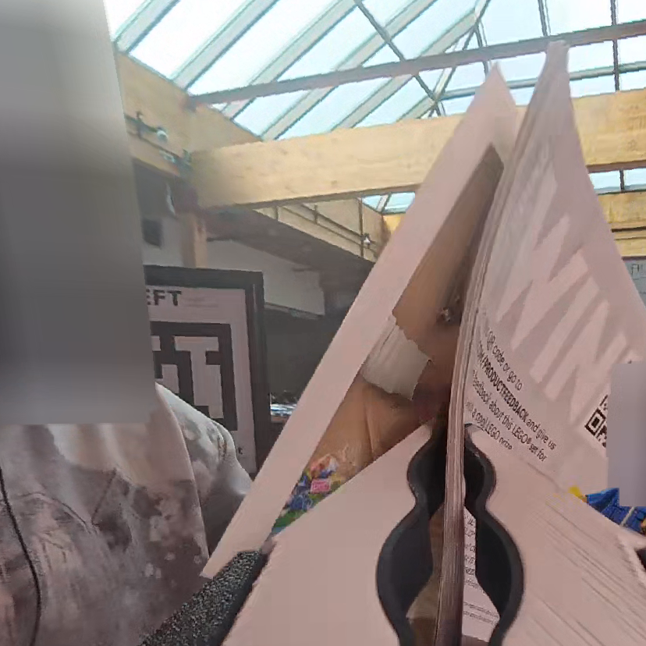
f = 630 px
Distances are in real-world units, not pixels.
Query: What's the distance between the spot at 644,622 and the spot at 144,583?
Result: 40.2 cm.
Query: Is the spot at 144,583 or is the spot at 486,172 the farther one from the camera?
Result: The spot at 144,583.
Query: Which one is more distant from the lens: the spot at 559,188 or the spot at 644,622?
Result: The spot at 559,188.
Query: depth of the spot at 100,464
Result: 41.8 cm.
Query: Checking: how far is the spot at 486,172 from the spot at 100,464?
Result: 35.3 cm.
